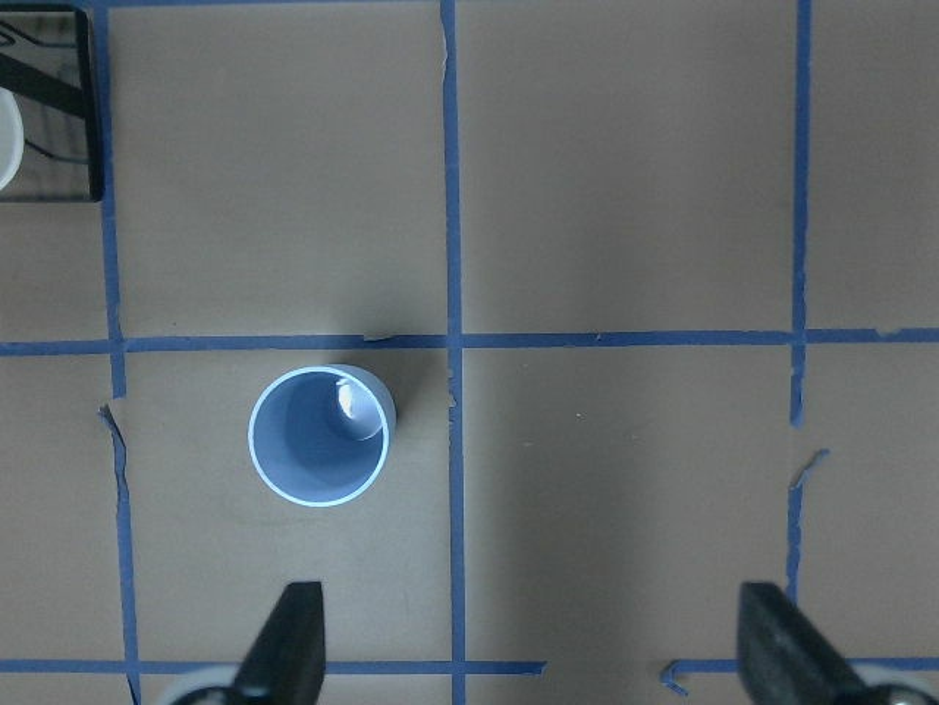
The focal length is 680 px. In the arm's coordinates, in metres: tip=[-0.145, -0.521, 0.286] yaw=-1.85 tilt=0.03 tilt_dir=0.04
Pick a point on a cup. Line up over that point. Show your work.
Cup: pixel (320, 429)
Going straight down, the gripper lands at: (499, 399)
Gap right in the image ≈ -0.124 m
Gap up in the image ≈ -0.016 m
Image right, in the arm's axes = (cos(yaw), sin(yaw)) = (cos(-1.85), sin(-1.85)) = (-0.276, -0.961)
Image up, in the arm's axes = (-sin(yaw), cos(yaw)) = (0.961, -0.276)
Move = gap right * image right + gap up * image up = -0.124 * (-0.276, -0.961) + (-0.016) * (0.961, -0.276) = (0.019, 0.124) m
Target = tip + move = (-0.145, -0.521) + (0.019, 0.124) = (-0.126, -0.397) m
Distance to move = sqrt(0.019^2 + 0.124^2) = 0.125 m
Lined up to begin with (within 0.02 m)? 0.125 >= 0.02, so no
